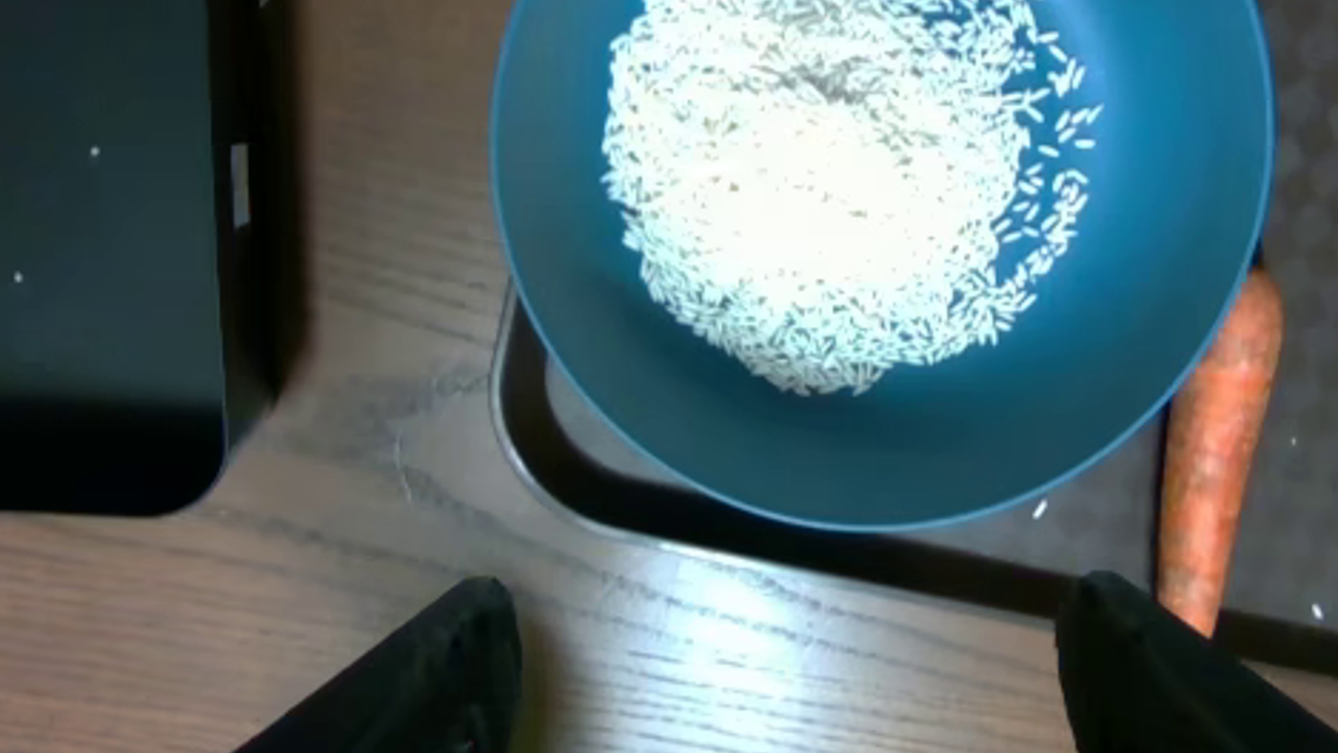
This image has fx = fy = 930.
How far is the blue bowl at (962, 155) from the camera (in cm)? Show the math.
Physical size ≈ 20.5 cm
Edges: (492, 155), (1270, 155)
Apparent size = 1270 − 492 = 778 px
Depth = focal length × physical size ÷ apparent size = 930 × 20.5 ÷ 778 = 24.5 cm
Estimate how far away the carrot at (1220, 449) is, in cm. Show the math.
Physical size ≈ 2.5 cm
Edges: (1167, 437), (1250, 456)
Apparent size = √((1250 − 1167)² + (456 − 437)²) = 85 px
Depth = focal length × physical size ÷ apparent size = 930 × 2.5 ÷ 85 = 27.4 cm
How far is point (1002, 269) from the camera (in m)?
0.29
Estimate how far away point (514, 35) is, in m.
0.23
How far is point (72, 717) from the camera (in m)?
0.31
